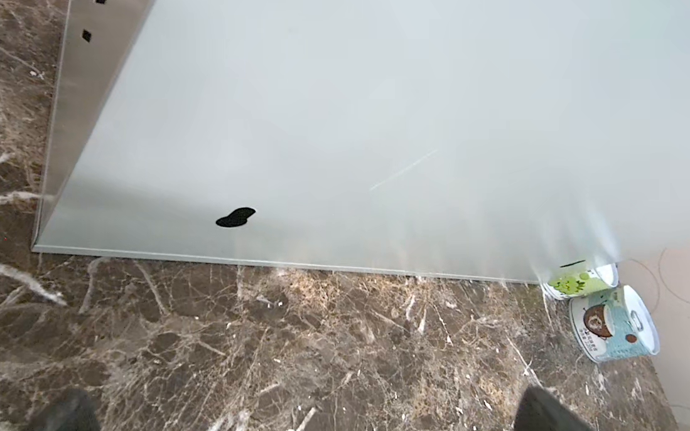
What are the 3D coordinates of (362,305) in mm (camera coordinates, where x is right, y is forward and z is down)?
(11, 329, 62)

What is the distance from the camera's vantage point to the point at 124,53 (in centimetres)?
9.6

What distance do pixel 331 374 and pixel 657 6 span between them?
24.5 centimetres

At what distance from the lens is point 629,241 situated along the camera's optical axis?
0.40m

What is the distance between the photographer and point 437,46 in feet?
0.38

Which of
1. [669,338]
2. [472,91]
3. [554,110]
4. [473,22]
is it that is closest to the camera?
[473,22]

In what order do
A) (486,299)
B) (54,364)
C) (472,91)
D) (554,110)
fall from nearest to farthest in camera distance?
1. (472,91)
2. (554,110)
3. (54,364)
4. (486,299)

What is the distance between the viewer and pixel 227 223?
20.1 cm

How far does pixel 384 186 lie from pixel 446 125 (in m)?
0.05

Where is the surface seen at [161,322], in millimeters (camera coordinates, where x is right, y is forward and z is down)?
(-99, 223, 53)

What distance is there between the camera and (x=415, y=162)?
0.584 feet

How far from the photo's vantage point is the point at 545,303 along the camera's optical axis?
53.9 cm

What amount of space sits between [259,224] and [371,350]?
152 millimetres

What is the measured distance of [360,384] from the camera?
0.990 ft

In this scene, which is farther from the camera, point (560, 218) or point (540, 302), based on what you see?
point (540, 302)

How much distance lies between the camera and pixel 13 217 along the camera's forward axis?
0.19m

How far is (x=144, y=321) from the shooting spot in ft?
0.71

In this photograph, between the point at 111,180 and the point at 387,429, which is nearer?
the point at 111,180

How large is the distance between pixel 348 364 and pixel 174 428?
124mm

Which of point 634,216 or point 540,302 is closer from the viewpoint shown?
point 634,216

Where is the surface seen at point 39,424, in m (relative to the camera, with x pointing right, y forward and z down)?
(-0.059, 0.079, 0.037)

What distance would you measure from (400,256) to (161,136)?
0.714 feet

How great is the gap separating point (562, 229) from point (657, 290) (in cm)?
59.3
